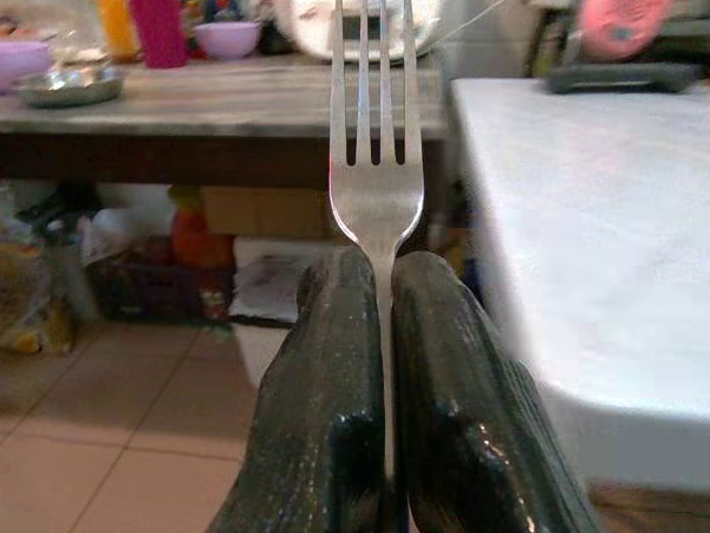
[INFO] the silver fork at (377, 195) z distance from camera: 0.117 metres
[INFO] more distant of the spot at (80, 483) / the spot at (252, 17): the spot at (252, 17)
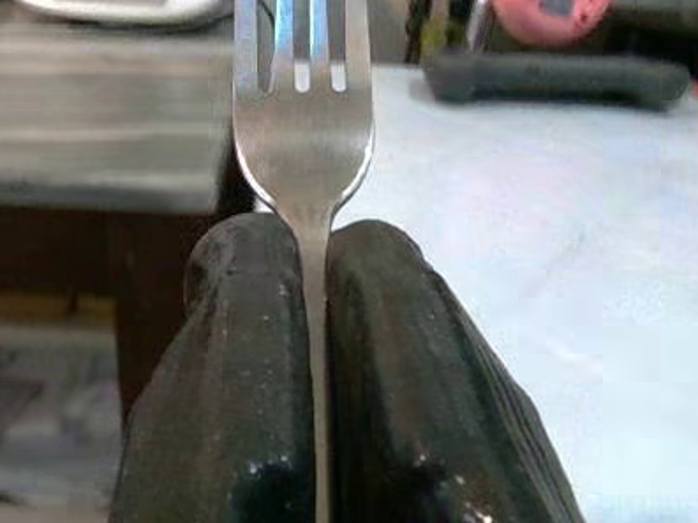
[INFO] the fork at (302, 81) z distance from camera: 0.122 metres
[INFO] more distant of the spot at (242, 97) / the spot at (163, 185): the spot at (163, 185)
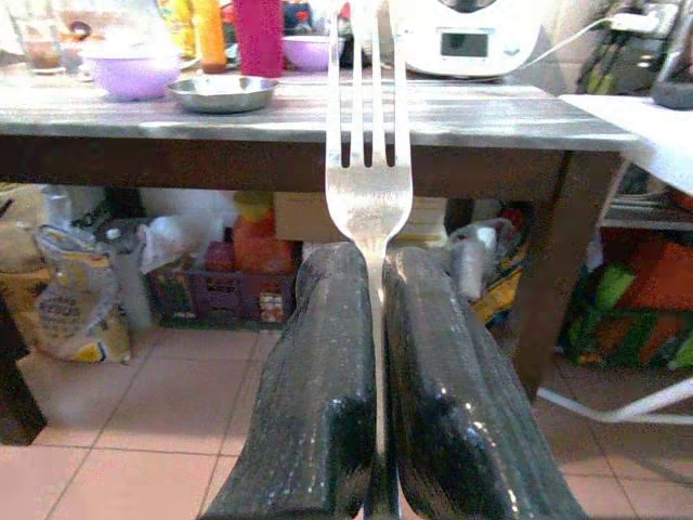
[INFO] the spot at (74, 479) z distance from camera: 0.882 metres
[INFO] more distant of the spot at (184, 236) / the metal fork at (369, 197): the spot at (184, 236)
